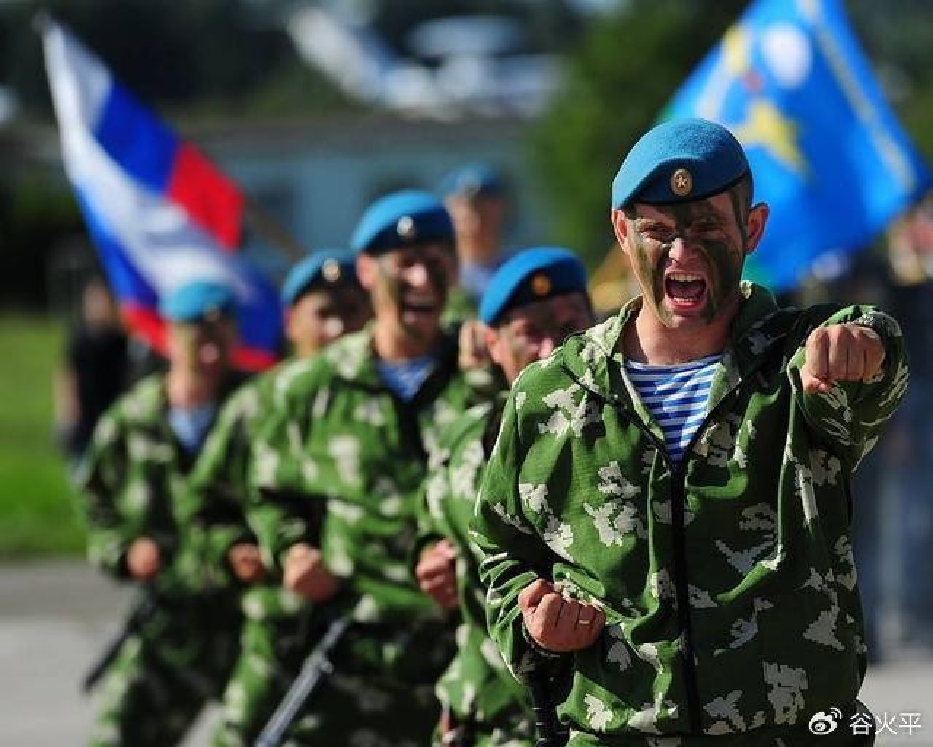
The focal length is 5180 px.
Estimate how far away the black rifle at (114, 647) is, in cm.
1778.1
